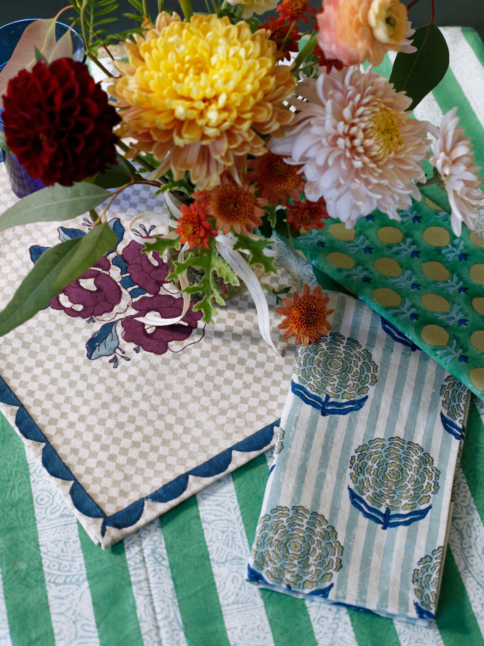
* **d(the folded napkin at (x=362, y=471), the yellow chrysanthemum at (x=201, y=94)) (centimetres):** 34
* **dist the pale pink chrysanthemum at (x=355, y=143) to the dark red dahlia at (x=60, y=123) (centimetres):** 18
* **point-to-point distance pixel (x=164, y=294)–pixel (x=243, y=45) (centimetres):** 30
* **the folded napkin at (x=362, y=471) vs the dark red dahlia at (x=60, y=123) closest:** dark red dahlia
* **distance from camera to the pale pink chrysanthemum at (x=355, y=143) (centimetres):** 46
* **pixel (x=164, y=294) camera range (centimetres):** 70
